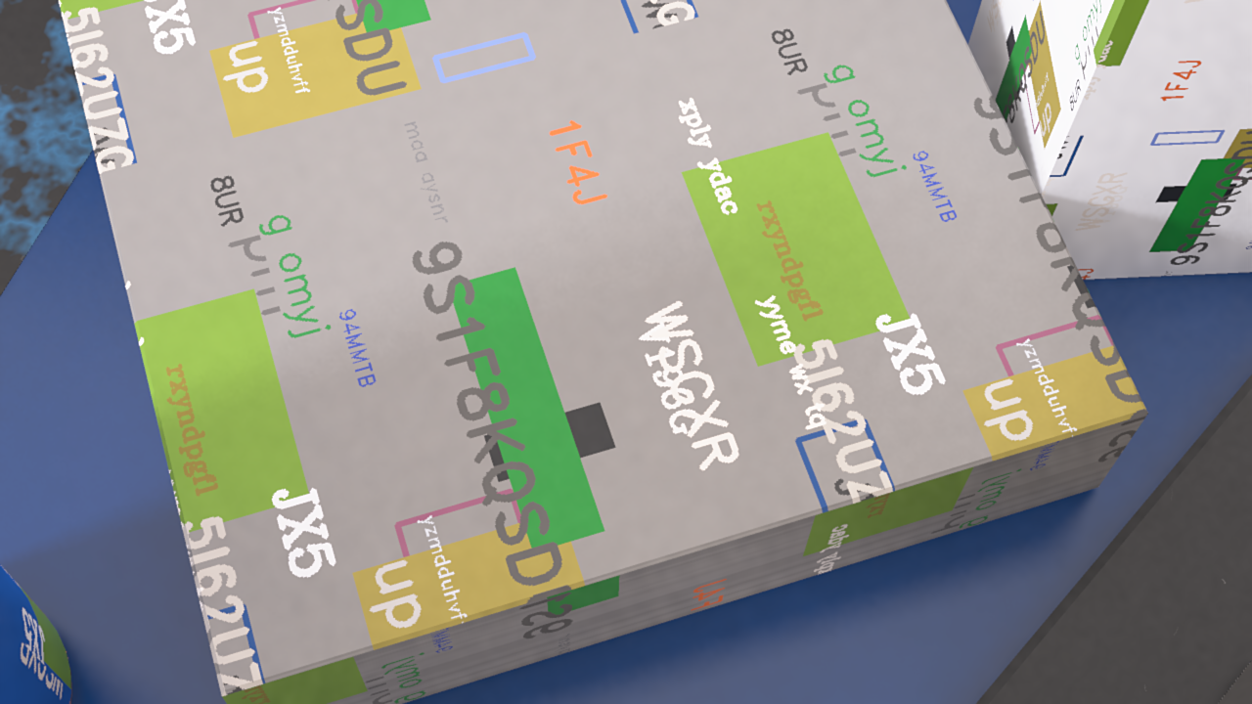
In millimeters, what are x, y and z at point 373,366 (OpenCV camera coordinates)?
(-51, 3, 365)

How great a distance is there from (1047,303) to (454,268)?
0.12m

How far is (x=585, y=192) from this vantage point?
383 millimetres

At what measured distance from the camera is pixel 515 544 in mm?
349

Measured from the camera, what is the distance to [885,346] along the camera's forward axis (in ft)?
1.21

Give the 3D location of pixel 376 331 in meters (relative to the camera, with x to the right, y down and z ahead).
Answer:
(-0.050, -0.004, 0.368)

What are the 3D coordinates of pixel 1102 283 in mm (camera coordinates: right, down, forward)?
(111, -16, 423)

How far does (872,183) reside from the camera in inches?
15.16

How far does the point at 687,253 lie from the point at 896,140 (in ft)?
0.17

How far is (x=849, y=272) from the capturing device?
0.38 meters

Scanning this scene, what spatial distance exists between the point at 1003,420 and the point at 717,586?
0.219 feet

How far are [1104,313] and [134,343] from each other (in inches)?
8.72

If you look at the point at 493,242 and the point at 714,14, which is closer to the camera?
the point at 493,242

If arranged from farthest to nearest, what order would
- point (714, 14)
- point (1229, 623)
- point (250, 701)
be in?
point (714, 14), point (1229, 623), point (250, 701)

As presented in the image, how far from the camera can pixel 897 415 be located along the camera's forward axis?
362 mm

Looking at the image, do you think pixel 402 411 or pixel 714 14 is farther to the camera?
pixel 714 14

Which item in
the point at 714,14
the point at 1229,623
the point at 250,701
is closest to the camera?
the point at 250,701

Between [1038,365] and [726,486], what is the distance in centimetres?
6.9

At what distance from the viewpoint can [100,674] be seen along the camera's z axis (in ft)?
1.24

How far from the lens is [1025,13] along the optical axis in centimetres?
39.2

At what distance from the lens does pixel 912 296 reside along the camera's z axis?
37.3cm

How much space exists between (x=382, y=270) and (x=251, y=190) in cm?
3.4
